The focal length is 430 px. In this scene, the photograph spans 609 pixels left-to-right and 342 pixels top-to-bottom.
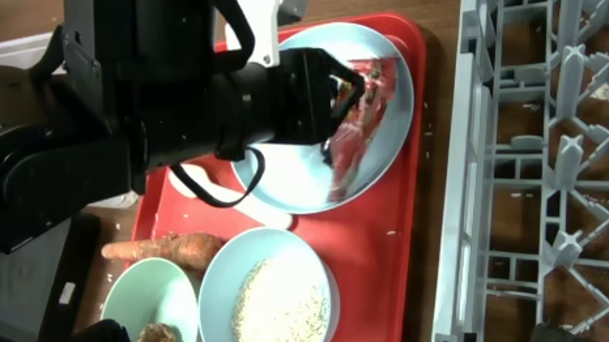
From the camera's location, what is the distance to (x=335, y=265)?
352mm

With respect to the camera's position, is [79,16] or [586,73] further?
[586,73]

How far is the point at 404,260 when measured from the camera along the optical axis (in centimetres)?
31.5

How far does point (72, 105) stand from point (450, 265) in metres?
0.207

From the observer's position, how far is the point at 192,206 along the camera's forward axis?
1.469 feet

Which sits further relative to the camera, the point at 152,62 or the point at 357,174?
the point at 357,174

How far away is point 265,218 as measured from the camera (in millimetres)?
391

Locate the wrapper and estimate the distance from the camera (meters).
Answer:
(350, 136), 0.354 meters

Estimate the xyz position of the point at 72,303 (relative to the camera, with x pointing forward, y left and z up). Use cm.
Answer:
(47.6, 25.7, -14.8)

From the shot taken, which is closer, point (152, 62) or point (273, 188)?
point (152, 62)

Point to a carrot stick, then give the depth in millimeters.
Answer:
(167, 247), 403 millimeters

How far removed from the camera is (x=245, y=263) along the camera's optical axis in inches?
14.39

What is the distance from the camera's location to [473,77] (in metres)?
0.248

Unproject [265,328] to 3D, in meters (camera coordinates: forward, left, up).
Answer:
(0.350, 0.032, -0.131)

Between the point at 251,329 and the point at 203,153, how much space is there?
0.175 metres

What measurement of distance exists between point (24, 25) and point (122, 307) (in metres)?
0.609

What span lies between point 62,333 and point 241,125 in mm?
366

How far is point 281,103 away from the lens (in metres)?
0.289

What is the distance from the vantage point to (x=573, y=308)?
26.0 centimetres
